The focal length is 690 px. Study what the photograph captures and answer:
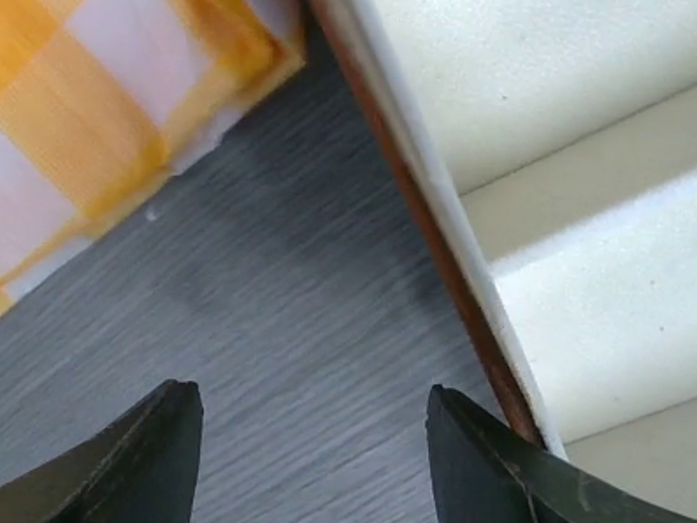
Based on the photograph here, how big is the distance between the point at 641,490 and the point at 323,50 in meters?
0.130

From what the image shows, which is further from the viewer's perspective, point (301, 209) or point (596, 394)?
point (596, 394)

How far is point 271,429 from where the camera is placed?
18.4 cm

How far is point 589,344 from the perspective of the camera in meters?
0.174

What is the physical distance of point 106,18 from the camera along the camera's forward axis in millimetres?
130

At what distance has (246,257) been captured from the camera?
16.1 centimetres

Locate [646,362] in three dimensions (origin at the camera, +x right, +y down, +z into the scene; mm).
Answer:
(76, 26, 177)

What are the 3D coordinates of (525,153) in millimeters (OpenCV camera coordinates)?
(38, -23, 152)

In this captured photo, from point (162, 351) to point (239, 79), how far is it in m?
0.077

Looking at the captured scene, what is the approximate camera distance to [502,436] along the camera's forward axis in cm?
10.8

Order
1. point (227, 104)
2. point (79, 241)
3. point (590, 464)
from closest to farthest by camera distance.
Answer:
point (227, 104), point (79, 241), point (590, 464)

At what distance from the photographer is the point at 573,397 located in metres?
0.181

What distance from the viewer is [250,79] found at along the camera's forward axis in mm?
126

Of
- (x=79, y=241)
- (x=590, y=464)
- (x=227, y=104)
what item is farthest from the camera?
(x=590, y=464)

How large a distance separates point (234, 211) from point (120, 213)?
0.97 inches

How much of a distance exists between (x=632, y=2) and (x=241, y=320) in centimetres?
10.8

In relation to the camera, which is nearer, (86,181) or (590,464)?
(86,181)

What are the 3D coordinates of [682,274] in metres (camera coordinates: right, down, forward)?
(0.079, 0.003, 0.166)

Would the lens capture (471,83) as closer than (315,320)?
Yes

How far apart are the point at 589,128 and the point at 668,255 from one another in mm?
38

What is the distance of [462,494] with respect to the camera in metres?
0.112

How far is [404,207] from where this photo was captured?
0.157 meters

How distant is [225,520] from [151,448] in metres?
0.107
